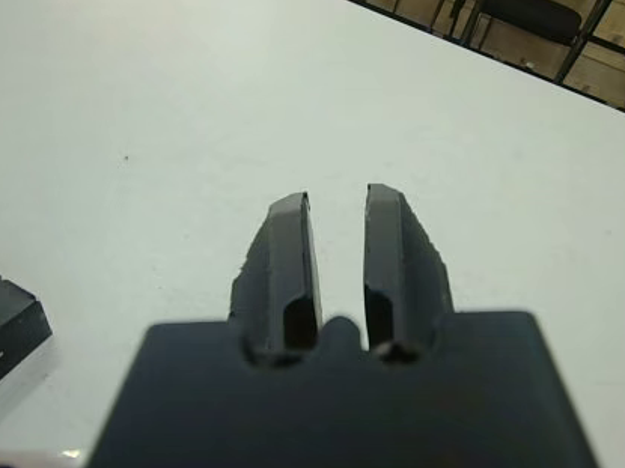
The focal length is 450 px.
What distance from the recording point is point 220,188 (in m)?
0.290

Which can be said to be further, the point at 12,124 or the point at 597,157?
the point at 597,157

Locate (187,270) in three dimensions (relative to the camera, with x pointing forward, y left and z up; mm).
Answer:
(241, 65, -19)

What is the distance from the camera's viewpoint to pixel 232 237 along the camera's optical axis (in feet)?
0.863

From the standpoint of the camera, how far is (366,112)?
1.277 ft

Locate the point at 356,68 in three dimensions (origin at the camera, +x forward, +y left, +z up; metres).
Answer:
(0.447, -0.044, 0.169)

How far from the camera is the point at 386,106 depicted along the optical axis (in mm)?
403

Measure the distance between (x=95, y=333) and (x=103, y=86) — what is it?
0.717ft

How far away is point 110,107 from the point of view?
0.330 m

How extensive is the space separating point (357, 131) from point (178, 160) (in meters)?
0.144

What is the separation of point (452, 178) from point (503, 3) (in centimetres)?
211.2

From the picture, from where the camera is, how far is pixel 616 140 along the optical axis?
1.455 feet

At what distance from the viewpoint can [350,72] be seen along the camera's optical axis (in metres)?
0.438

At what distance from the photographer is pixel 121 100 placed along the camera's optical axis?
339mm

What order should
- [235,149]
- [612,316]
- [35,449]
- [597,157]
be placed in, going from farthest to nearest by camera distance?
[597,157] → [235,149] → [612,316] → [35,449]

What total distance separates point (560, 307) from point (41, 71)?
0.399m

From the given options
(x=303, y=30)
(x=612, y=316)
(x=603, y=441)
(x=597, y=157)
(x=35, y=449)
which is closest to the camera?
(x=35, y=449)

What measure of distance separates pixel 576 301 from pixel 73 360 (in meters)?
0.276

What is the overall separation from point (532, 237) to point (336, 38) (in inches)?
12.62

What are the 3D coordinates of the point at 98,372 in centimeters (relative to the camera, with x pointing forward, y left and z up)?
(19.6, 8.8, -5.7)

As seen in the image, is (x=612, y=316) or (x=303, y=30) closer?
(x=612, y=316)

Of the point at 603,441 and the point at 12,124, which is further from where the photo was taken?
the point at 12,124

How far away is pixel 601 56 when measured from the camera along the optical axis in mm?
2185
